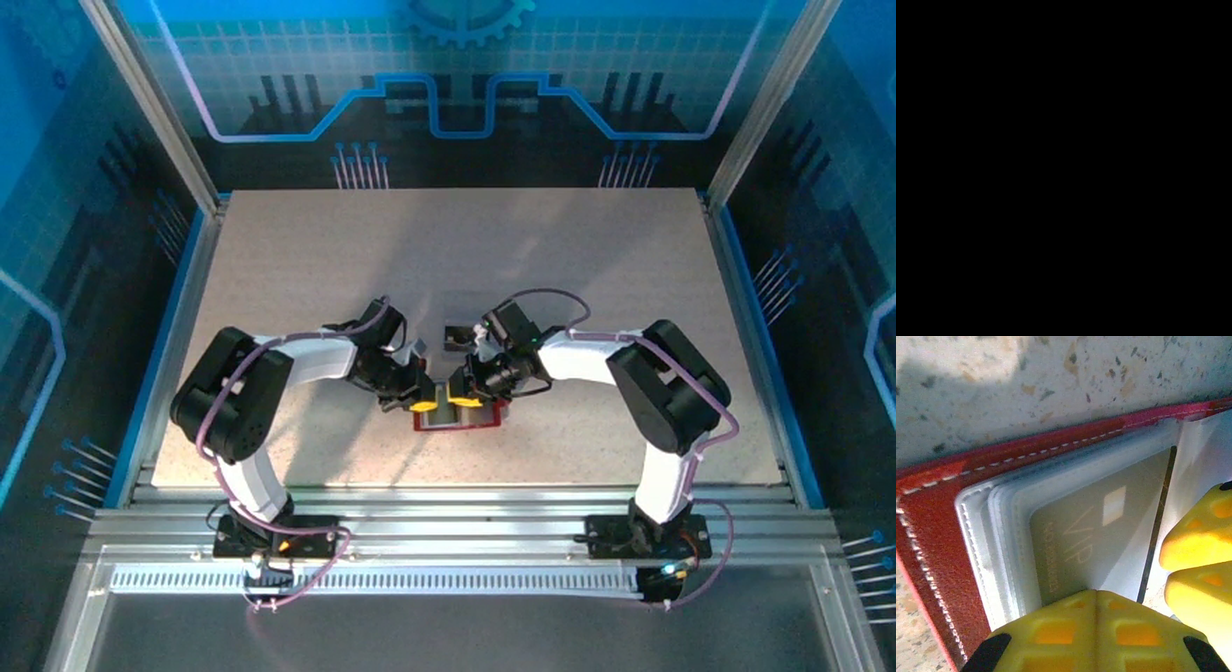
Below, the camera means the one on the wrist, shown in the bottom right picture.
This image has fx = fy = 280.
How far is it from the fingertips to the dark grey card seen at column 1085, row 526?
0.034 m in a straight line.

